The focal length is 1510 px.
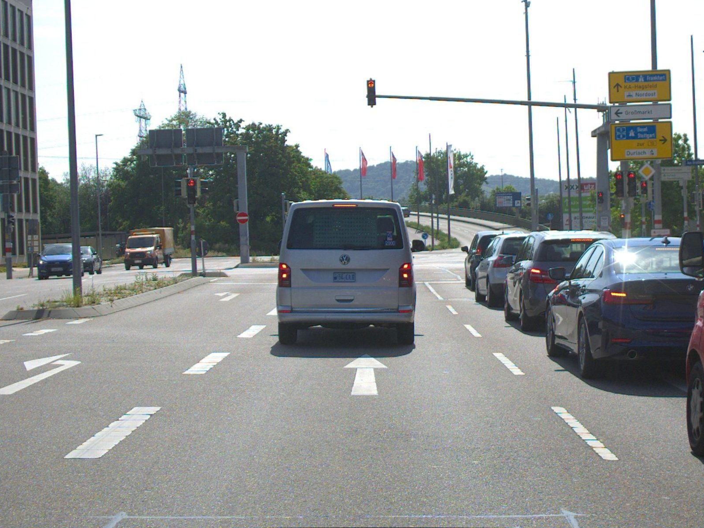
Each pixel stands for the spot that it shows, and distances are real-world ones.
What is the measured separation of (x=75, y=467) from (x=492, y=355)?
965 cm

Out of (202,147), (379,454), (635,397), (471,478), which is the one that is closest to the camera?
(471,478)

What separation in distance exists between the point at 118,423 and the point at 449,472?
11.1 ft

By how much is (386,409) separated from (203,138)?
62812 millimetres

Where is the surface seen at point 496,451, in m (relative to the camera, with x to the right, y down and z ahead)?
(1.01, 1.30, 10.51)

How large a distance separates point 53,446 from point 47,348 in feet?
30.9

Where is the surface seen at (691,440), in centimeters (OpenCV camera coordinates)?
(238, 123, 1054)

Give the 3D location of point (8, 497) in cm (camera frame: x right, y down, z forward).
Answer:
(-194, 132, 856)

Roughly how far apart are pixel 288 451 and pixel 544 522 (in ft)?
9.35

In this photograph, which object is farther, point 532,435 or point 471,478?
point 532,435

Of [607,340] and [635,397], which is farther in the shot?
[607,340]

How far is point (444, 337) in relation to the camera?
860 inches

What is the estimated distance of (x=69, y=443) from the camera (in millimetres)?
10768

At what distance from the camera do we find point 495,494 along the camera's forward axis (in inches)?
345

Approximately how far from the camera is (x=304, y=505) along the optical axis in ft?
27.6

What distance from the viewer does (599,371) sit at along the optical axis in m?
15.5

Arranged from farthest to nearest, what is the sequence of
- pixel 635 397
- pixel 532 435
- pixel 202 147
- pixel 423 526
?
pixel 202 147
pixel 635 397
pixel 532 435
pixel 423 526

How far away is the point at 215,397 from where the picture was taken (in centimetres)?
1381

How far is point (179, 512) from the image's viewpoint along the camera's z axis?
8172mm

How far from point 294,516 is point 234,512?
0.36 metres

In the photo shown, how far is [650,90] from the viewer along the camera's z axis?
4780 cm

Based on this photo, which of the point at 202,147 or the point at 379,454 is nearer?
the point at 379,454

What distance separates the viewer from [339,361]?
58.3ft
